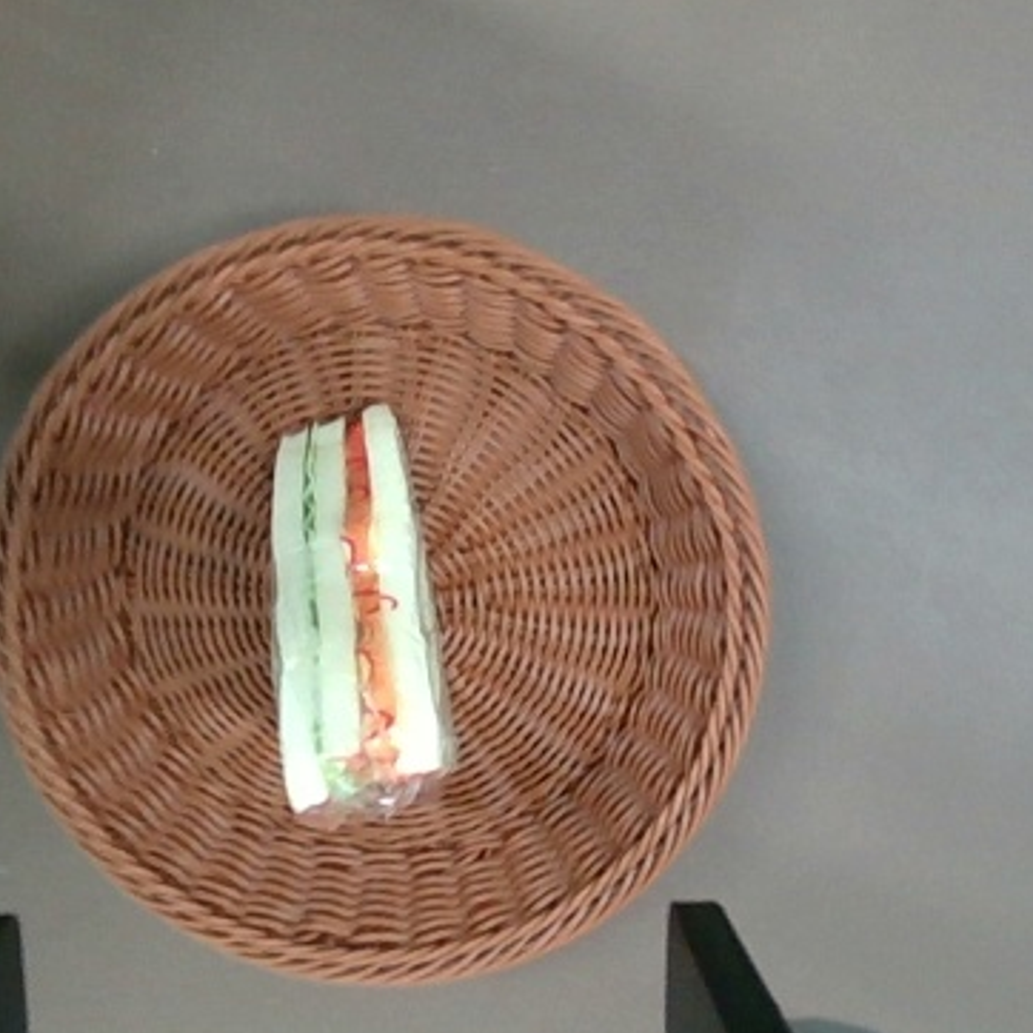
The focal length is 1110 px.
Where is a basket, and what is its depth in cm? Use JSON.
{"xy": [643, 703], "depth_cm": 45.3}
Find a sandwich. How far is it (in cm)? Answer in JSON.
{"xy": [355, 609], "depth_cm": 37.2}
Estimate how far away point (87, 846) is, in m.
0.43
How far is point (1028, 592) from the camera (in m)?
0.46
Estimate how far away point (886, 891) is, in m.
0.49
